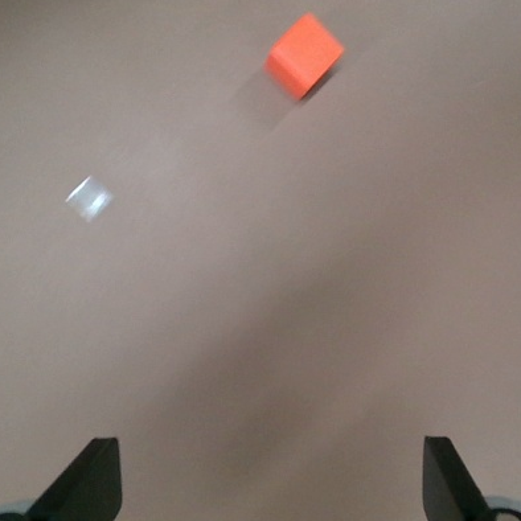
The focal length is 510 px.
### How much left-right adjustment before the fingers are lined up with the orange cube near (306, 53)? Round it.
right: 1 centimetre

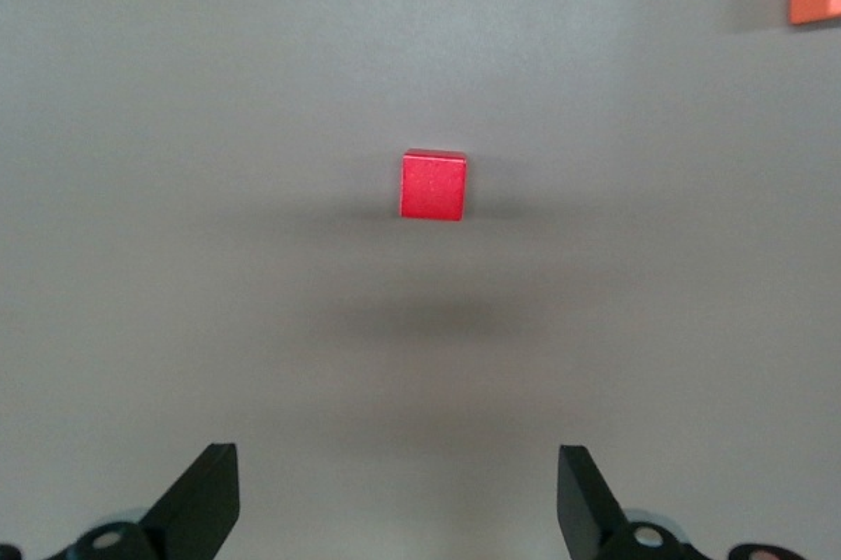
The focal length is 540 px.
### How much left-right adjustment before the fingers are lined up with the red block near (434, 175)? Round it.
right: 1 centimetre

